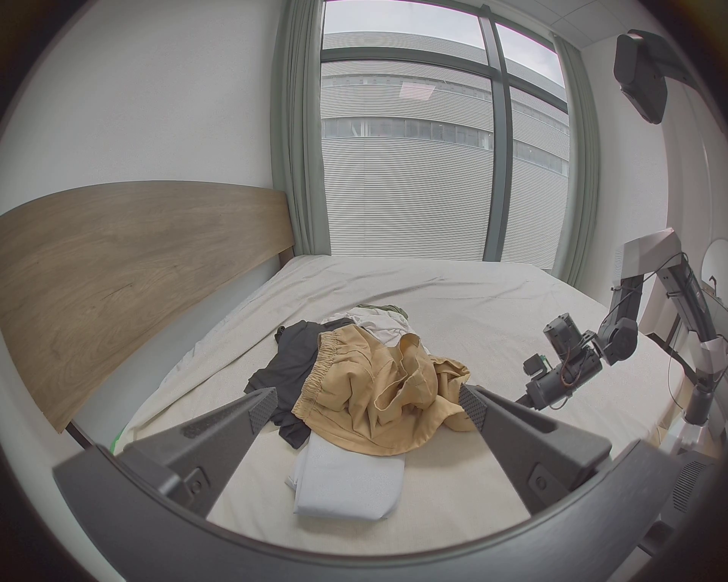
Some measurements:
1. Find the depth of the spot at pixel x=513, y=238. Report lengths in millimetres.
1395 millimetres.
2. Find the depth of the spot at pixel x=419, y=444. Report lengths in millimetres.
249 millimetres.
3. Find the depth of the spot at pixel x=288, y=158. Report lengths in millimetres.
1118 millimetres.
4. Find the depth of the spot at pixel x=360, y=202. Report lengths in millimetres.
1402 millimetres.
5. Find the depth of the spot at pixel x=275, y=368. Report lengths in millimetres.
382 millimetres.
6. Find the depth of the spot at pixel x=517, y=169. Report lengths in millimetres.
1166 millimetres.
